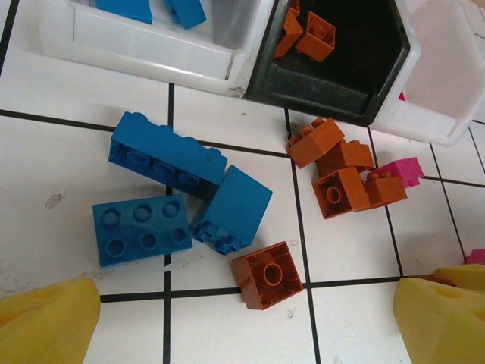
To be level with the lone orange-brown square brick at pixel 267,274, the gripper must still advance seven centimetres.
With the gripper as reference, the lone orange-brown square brick at pixel 267,274 sits to the right.
